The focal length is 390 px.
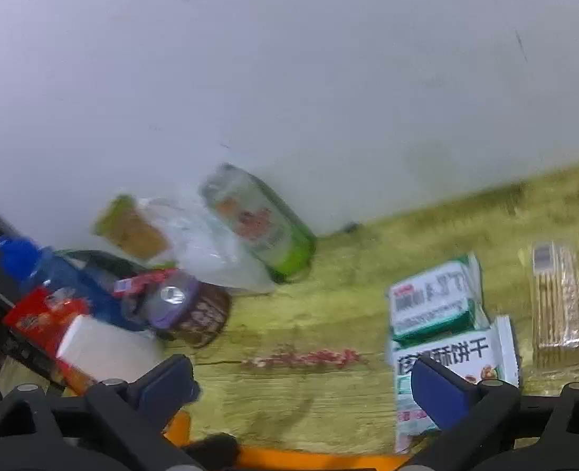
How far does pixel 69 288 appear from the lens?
24.47 inches

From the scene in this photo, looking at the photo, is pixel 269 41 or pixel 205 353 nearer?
pixel 269 41

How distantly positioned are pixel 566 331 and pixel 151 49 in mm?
466

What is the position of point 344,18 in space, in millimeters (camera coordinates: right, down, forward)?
(48, -196, 315)

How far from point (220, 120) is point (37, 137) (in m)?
0.36

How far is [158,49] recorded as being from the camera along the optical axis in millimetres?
387

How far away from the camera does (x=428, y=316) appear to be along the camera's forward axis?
311mm

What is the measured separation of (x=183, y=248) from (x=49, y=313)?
343 millimetres

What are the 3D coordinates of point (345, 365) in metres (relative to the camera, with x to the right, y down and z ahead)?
(0.056, 0.129, 0.377)

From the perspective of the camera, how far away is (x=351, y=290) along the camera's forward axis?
444 millimetres

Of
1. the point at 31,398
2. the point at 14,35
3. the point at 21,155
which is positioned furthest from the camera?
the point at 21,155

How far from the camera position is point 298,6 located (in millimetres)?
318

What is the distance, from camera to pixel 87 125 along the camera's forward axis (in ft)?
1.65

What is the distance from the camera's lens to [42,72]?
0.44m

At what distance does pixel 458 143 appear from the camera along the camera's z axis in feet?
1.24

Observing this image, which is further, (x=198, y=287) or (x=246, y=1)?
(x=198, y=287)

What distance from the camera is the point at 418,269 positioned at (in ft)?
1.31

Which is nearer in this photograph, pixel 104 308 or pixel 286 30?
pixel 286 30

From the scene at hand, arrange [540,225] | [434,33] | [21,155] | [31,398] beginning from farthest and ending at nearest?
[21,155]
[540,225]
[434,33]
[31,398]

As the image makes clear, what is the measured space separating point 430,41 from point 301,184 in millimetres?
238

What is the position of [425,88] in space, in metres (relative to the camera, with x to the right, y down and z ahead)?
(0.128, -0.142, 0.345)

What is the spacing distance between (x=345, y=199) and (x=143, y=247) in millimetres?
401

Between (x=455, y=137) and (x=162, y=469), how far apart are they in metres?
0.40
